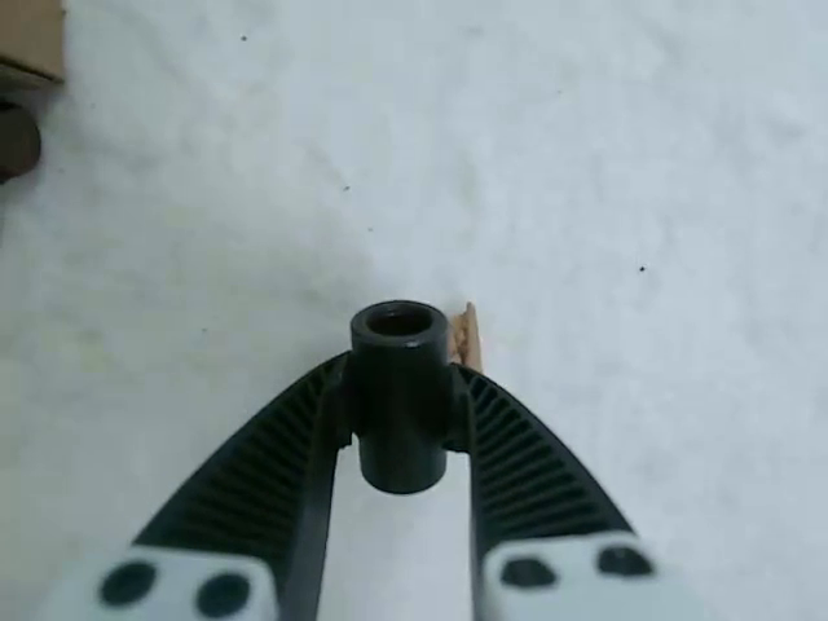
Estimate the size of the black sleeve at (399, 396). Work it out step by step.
True span ≈ 4.1 cm
Opposite edges: (399, 300), (399, 494)
Span in pixels = 494 - 300 = 194 px
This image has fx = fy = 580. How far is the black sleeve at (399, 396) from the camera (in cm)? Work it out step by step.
Depth = focal length × true span / span in pixels = 580 × 4.1 / 194 = 12.3 cm
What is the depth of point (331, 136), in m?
0.136
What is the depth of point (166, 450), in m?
0.143
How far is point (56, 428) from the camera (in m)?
0.141
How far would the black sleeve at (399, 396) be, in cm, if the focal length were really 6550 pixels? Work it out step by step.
Depth = focal length × true span / span in pixels = 6550 × 4.1 / 194 = 138.4 cm
